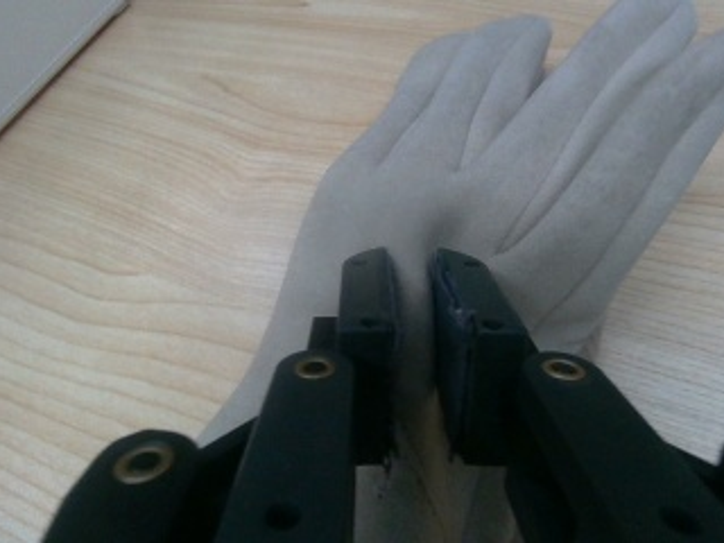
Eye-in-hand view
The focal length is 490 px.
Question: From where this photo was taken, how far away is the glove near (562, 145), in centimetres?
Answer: Approximately 10.9 cm.

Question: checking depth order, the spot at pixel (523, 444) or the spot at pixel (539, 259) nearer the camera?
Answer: The spot at pixel (523, 444).

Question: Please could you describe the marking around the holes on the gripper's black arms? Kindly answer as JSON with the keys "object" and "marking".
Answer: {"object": "gripper arms", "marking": "brass-coloured rings around some of the holes"}

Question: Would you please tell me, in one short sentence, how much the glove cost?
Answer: I'm afraid the photo can't show what the glove cost.

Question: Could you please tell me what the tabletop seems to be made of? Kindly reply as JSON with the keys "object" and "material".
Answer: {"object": "tabletop", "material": "wood or wood-look laminate"}

